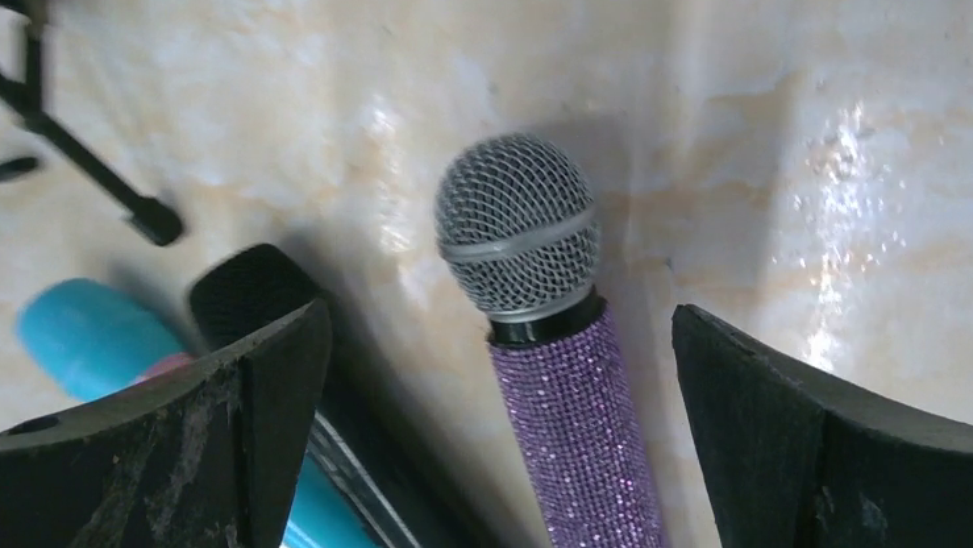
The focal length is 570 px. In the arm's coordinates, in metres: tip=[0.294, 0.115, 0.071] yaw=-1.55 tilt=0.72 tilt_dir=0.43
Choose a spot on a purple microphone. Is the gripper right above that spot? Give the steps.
Purple microphone: at (516, 210)
Where the gripper would land: (516, 300)
Error right in the picture ≈ 0.000 m
Error up in the picture ≈ 0.026 m
Picture right, in the arm's axes = (cos(yaw), sin(yaw)) = (cos(-1.55), sin(-1.55)) = (0.021, -1.000)
Picture up, in the arm's axes = (-sin(yaw), cos(yaw)) = (1.000, 0.021)
Move = error right × picture right + error up × picture up = 0.000 × (0.021, -1.000) + 0.026 × (1.000, 0.021) = (0.026, 0.001) m
Goal = tip + move = (0.294, 0.115) + (0.026, 0.001) = (0.320, 0.116) m
Length of the move = √(0.026² + 0.001²) = 0.026 m
Lined up (within 0.02 m)? 0.026 ≥ 0.02, so no
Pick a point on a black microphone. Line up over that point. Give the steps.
Black microphone: at (377, 464)
Where the gripper would land: (516, 300)
Error right in the picture ≈ -0.064 m
Error up in the picture ≈ -0.081 m
Picture right, in the arm's axes = (cos(yaw), sin(yaw)) = (cos(-1.55), sin(-1.55)) = (0.021, -1.000)
Picture up, in the arm's axes = (-sin(yaw), cos(yaw)) = (1.000, 0.021)
Move = error right × picture right + error up × picture up = -0.064 × (0.021, -1.000) + (-0.081) × (1.000, 0.021) = (-0.082, 0.062) m
Goal = tip + move = (0.294, 0.115) + (-0.082, 0.062) = (0.212, 0.177) m
Length of the move = √((-0.082)² + 0.062²) = 0.103 m
Lined up before the move (within 0.02 m)? 0.103 ≥ 0.02, so no
